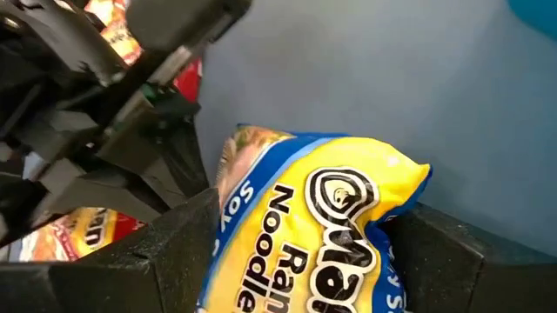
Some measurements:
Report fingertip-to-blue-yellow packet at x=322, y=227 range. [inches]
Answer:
1 inch
